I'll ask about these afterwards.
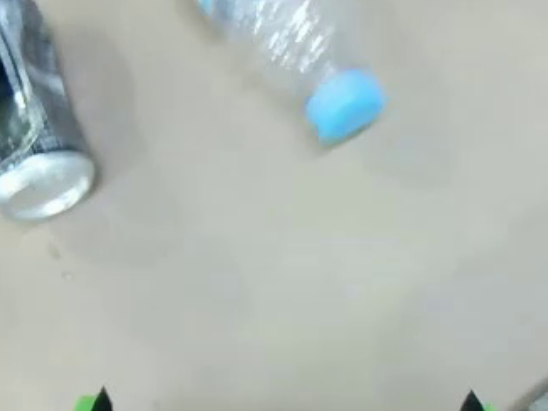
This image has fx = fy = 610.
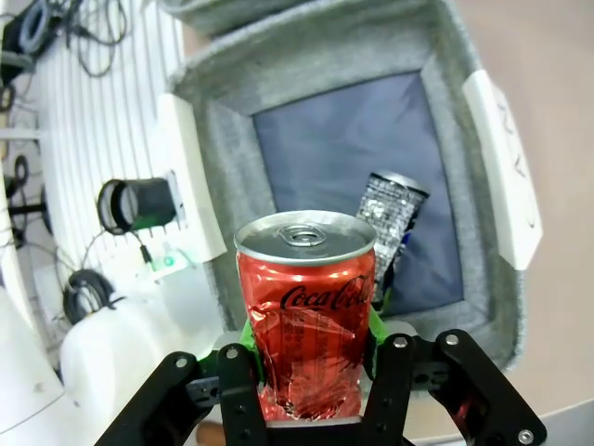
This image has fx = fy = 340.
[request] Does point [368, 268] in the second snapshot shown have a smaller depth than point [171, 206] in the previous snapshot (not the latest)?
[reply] yes
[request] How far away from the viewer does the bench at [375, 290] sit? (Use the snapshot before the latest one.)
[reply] 27.4 cm
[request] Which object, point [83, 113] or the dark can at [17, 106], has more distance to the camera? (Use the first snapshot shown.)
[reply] point [83, 113]
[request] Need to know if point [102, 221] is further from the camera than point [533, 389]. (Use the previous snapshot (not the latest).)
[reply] yes
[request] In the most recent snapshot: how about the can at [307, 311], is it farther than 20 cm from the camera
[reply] no
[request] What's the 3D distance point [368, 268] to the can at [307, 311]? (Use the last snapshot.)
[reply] 2.5 cm
